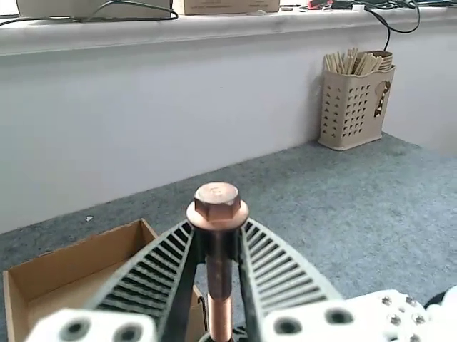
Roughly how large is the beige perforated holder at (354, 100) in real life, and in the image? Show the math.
True size: about 14.9 cm
Edges: (353, 147), (359, 76)
Apparent size = sqrt((359 - 353)^2 + (147 - 76)^2) = 71 px
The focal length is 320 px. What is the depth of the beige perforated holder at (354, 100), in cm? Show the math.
Distance = focal length * true size / apparent size = 320 * 14.9 / 71 = 67.2 cm
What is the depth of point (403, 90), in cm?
80.7
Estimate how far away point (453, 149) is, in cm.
109.0
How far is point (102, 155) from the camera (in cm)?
48.9
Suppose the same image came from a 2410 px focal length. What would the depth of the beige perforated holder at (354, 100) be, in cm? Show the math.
Distance = focal length * true size / apparent size = 2410 * 14.9 / 71 = 505.8 cm
